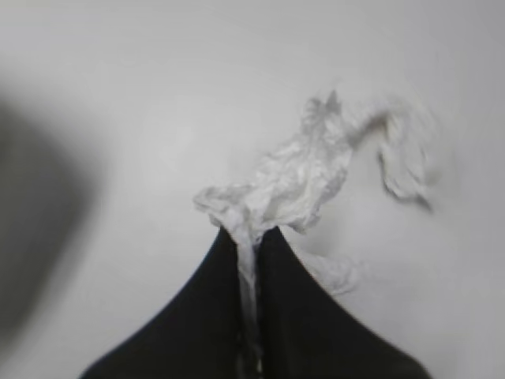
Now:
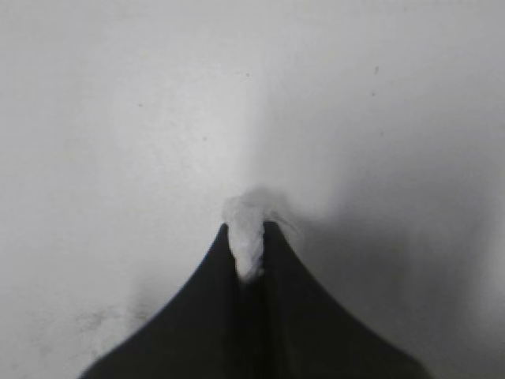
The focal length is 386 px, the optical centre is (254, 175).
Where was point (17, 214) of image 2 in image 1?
[268, 95]
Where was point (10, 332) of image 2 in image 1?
[242, 155]
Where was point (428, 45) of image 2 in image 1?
[489, 69]
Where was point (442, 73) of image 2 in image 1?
[493, 82]
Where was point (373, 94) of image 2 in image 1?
[461, 83]
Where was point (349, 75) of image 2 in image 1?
[451, 72]
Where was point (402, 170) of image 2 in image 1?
[470, 121]
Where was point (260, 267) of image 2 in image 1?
on the gripper
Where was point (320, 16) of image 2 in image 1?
[442, 45]
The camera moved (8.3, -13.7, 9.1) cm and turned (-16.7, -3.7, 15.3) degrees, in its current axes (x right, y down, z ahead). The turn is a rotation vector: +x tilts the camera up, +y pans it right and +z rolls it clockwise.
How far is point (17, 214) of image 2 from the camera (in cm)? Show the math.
Match in image 1: (268, 95)
Lens distortion: small
With the camera's turn undone = (268, 95) rotated by (16.7, 3.7, -15.3) degrees = (256, -37)
Shift in y = -37 − 214 = -251 px
Pixels from centre = -37 − 175 = -212 px
Depth = (focal length × move down − pixels from centre × move ahead) ÷ shift = (386 × (-13.7) − (-212) × 9.1) ÷ (-251) = (-5288.2 − (-1929.2)) ÷ (-251) = -3359 ÷ (-251) = 13.4 cm
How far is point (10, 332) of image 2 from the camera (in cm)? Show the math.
Match in image 1: (242, 155)
Lens distortion: small
With the camera's turn undone = (242, 155) rotated by (16.7, 3.7, -15.3) degrees = (246, 39)
Shift in y = 39 − 332 = -293 px
Pixels from centre = 39 − 175 = -136 px
Depth = (focal length × move down − pixels from centre × move ahead) ÷ shift = (386 × (-13.7) − (-136) × 9.1) ÷ (-293) = (-5288.2 − (-1237.6)) ÷ (-293) = -4050.6 ÷ (-293) = 13.8 cm
